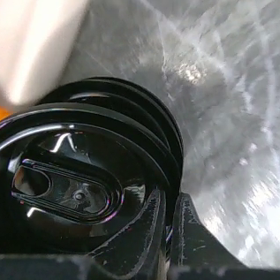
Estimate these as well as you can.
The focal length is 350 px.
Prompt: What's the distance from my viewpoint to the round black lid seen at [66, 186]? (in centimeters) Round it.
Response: roughly 16 cm

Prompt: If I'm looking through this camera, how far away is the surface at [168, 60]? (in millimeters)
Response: roughly 206 mm

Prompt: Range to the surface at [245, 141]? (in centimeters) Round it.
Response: roughly 20 cm

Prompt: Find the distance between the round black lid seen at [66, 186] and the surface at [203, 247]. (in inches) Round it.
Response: roughly 4 in

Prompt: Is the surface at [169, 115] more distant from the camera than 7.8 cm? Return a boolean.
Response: true

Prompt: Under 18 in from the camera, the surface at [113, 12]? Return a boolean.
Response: true

